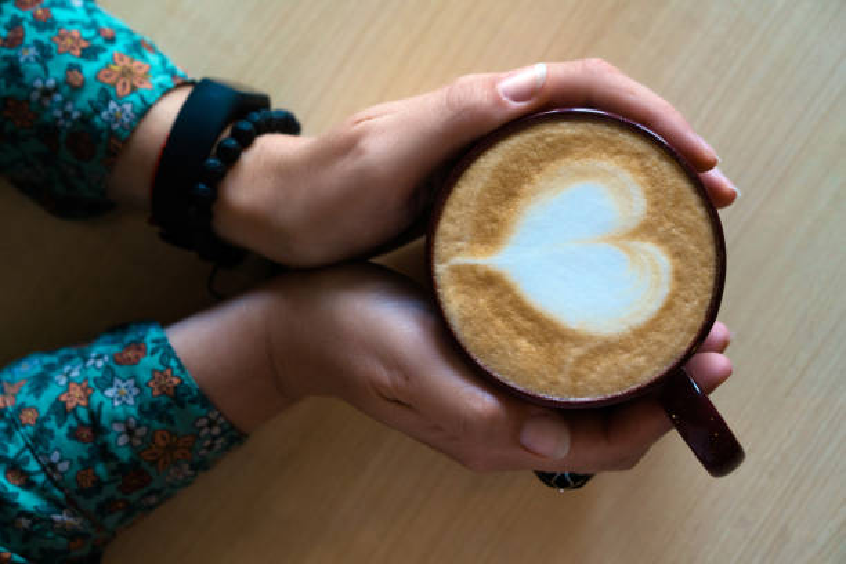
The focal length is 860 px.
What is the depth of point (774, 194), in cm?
33.6
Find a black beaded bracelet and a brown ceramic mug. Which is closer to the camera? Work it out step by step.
Black beaded bracelet: at (216, 174), depth: about 31.2 cm
Brown ceramic mug: at (582, 270), depth: about 25.5 cm
Depths: 25.5 < 31.2
Closer to the camera: brown ceramic mug
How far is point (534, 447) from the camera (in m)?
0.274
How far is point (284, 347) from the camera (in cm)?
32.2
